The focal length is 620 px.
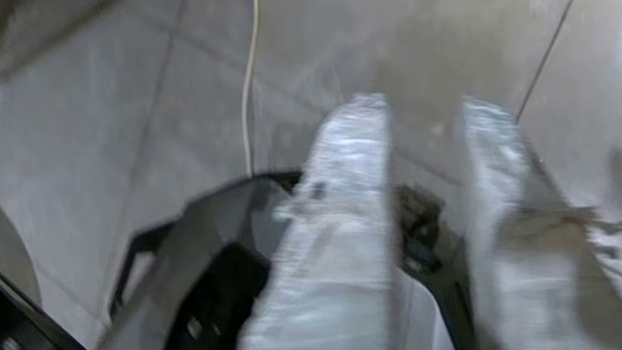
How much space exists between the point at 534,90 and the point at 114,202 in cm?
81.5

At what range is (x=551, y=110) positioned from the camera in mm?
748

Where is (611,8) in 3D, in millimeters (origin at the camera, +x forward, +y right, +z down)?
(695, 353, -196)

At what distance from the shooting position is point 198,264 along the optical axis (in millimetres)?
767

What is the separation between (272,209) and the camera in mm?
706

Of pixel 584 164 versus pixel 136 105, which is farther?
pixel 136 105

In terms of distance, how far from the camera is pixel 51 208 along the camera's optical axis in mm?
1330

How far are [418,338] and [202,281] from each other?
276 millimetres

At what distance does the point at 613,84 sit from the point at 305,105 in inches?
17.49

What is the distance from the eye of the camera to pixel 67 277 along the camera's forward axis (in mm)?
1328

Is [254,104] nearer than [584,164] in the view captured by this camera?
No

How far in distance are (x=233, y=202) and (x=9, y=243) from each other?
0.904 m

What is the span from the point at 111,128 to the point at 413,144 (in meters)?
0.618

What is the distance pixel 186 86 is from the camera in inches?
42.66

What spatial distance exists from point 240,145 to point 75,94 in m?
0.415

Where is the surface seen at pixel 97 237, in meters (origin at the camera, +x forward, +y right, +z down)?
(1.258, -0.412, 0.121)

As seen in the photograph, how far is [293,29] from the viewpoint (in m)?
0.950

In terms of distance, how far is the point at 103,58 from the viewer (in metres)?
1.192

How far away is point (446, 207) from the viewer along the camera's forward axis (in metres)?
0.841

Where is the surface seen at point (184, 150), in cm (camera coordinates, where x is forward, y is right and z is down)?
(110.4, -21.8, -4.2)
